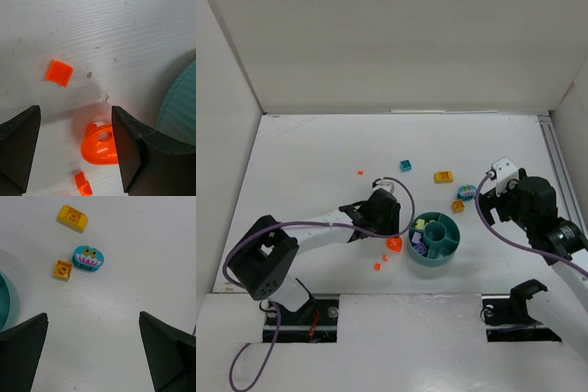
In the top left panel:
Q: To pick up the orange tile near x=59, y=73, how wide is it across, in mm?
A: Approximately 17 mm
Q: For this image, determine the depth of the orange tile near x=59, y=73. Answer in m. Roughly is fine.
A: Approximately 0.15 m
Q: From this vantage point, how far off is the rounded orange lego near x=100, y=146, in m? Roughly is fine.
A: Approximately 0.17 m
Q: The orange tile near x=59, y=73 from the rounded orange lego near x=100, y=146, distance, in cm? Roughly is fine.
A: Approximately 7 cm
